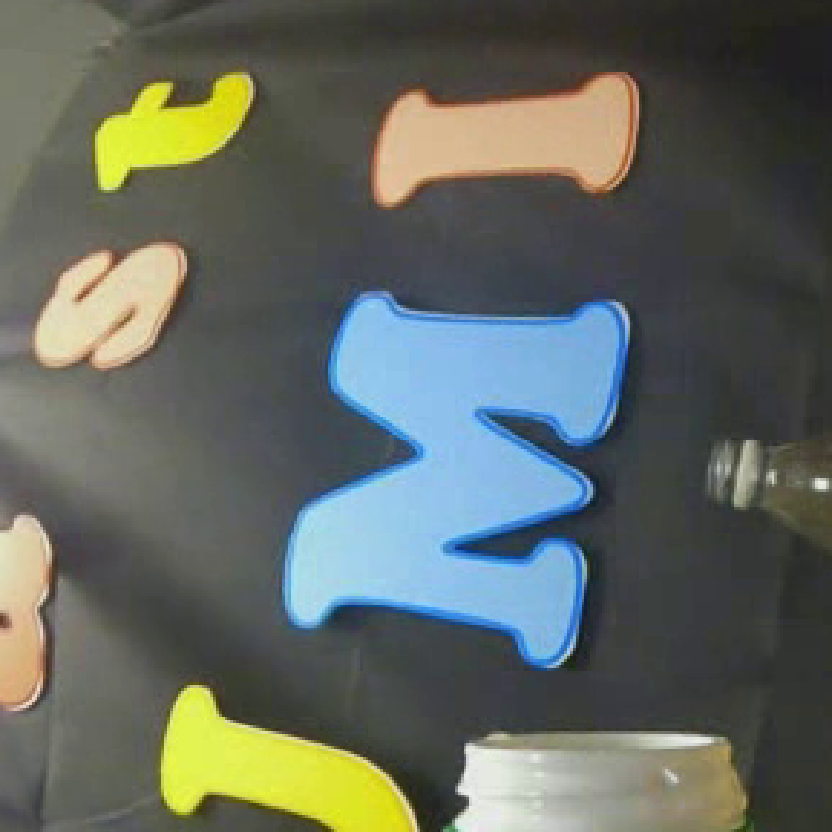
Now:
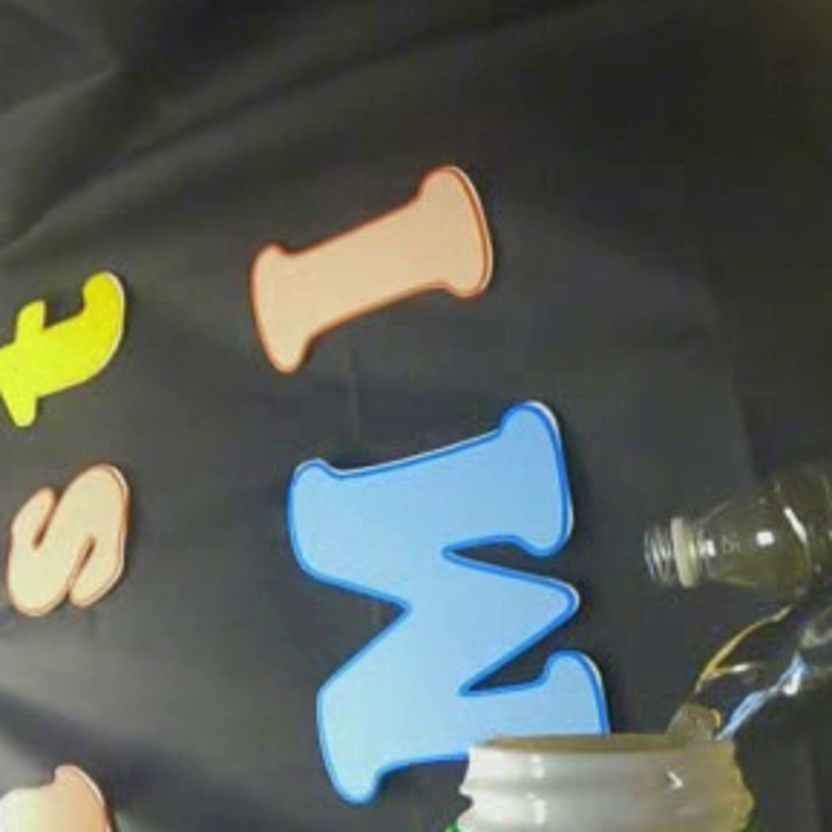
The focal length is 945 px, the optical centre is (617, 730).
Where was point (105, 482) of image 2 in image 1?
[166, 259]
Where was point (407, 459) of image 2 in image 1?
[471, 317]
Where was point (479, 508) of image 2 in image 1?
[526, 381]
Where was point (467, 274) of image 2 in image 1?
[601, 171]
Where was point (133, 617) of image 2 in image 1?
[147, 391]
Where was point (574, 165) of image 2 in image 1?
[738, 101]
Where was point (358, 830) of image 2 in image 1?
[295, 653]
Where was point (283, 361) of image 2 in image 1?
[385, 196]
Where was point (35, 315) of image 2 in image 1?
[158, 94]
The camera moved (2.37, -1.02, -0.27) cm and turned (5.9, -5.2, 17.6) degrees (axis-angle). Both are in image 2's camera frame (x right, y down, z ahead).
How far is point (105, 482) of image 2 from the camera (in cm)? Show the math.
Same point in image 1: (166, 259)
Lens distortion: too large to triangulate
Depth by eye ~ 92.5 cm
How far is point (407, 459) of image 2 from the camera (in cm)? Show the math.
Same point in image 1: (471, 317)
Lens distortion: too large to triangulate
Depth by eye ~ 81.6 cm
